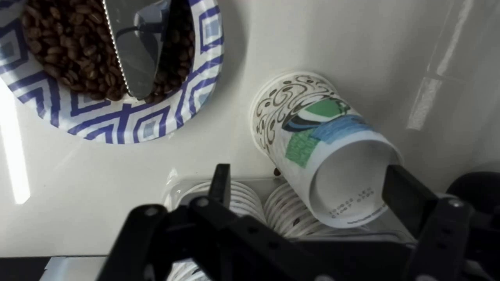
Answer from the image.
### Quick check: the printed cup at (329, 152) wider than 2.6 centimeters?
Yep.

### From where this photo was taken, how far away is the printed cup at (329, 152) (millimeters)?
154 millimeters.

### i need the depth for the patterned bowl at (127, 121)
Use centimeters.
22.2 centimeters.

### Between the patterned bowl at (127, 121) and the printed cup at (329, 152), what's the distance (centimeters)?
15.5 centimeters.

